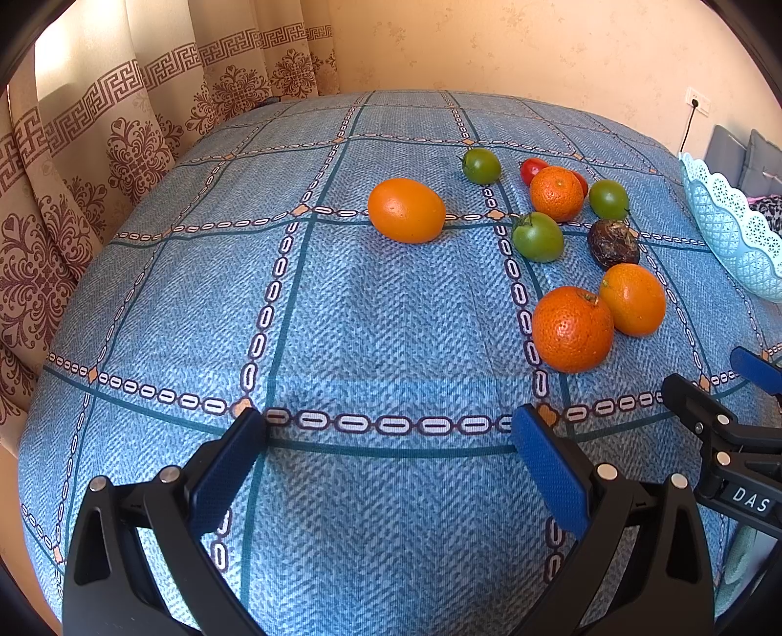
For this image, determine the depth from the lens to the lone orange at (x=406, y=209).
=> The lone orange at (x=406, y=209) sits about 5.8 in away.
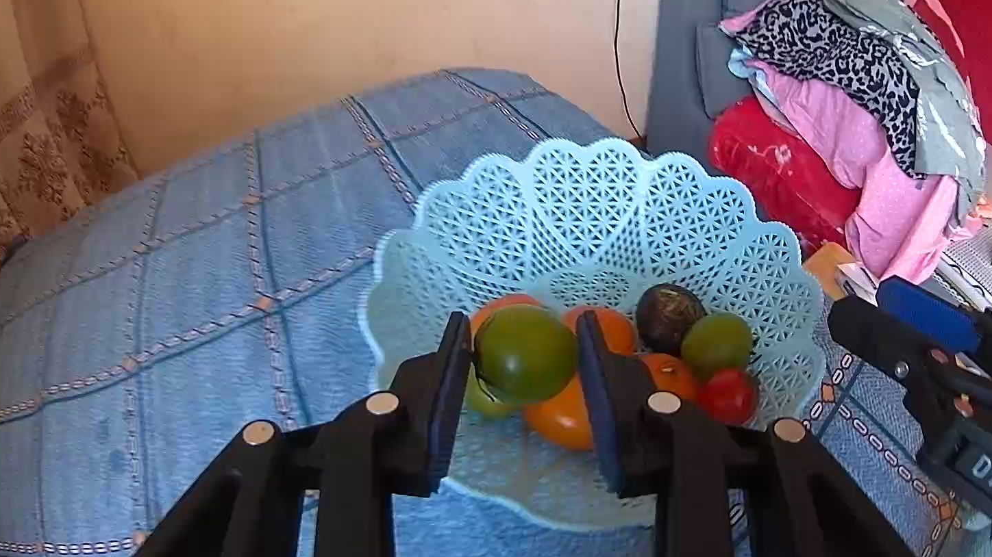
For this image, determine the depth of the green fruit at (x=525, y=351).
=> The green fruit at (x=525, y=351) sits about 4.0 in away.
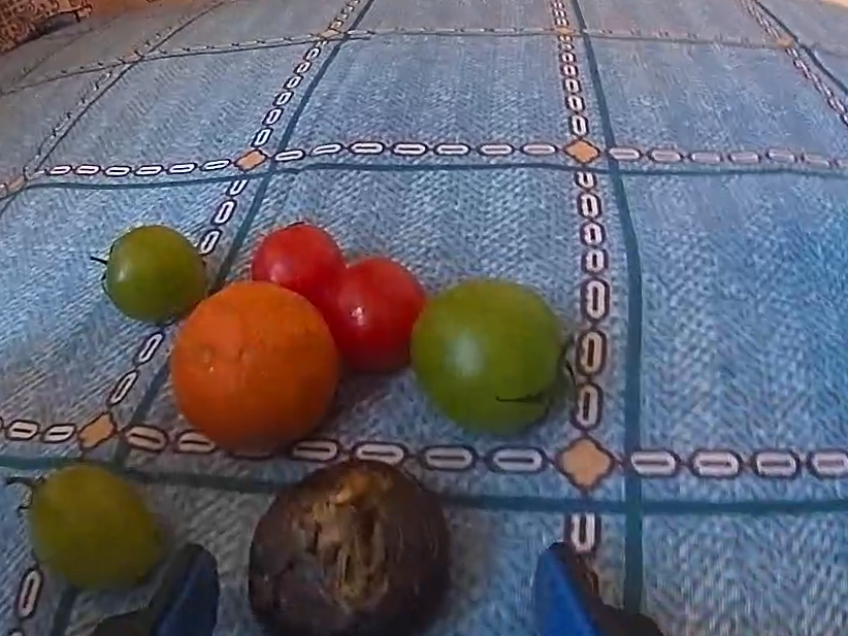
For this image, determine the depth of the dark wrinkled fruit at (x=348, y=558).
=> The dark wrinkled fruit at (x=348, y=558) sits about 4.3 in away.
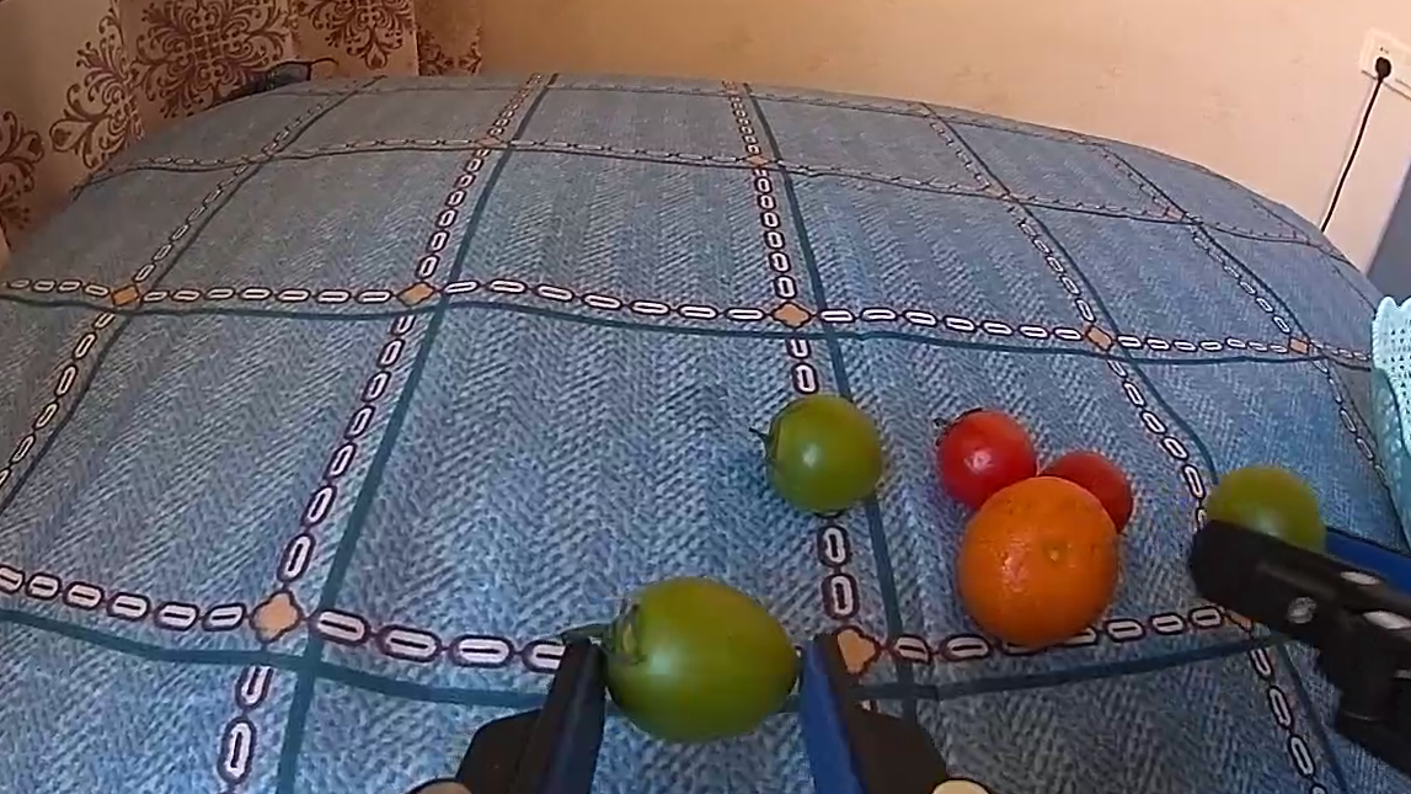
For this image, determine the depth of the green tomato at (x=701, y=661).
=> The green tomato at (x=701, y=661) sits about 4.4 in away.
